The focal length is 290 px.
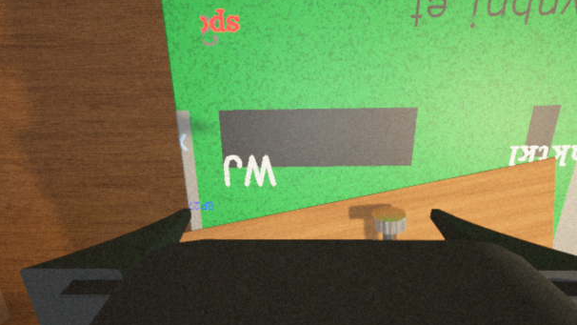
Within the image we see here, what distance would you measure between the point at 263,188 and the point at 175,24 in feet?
0.49

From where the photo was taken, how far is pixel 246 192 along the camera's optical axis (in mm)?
262

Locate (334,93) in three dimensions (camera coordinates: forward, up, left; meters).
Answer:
(0.234, 0.056, -0.038)

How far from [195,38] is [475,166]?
25.7 cm

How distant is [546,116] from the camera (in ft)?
0.78

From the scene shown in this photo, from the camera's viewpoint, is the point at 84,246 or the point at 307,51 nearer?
the point at 307,51

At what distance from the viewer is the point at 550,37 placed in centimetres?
21.9

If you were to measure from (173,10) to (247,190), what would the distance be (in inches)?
6.13

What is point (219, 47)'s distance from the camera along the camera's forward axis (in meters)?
0.23

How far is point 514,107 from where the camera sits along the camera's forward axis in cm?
23.5

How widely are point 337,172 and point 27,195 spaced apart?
1215mm

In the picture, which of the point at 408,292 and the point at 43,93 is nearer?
the point at 408,292

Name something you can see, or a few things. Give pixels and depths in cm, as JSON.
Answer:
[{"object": "bolt", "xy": [388, 221], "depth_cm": 23.7}]

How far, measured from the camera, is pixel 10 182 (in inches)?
38.83

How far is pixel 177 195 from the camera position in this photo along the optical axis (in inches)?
39.02

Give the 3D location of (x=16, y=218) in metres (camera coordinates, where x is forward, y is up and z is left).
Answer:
(1.029, -0.201, 0.972)

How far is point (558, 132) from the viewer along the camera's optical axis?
9.47 inches

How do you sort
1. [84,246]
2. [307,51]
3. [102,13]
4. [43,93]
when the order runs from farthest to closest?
[84,246] > [43,93] > [102,13] > [307,51]
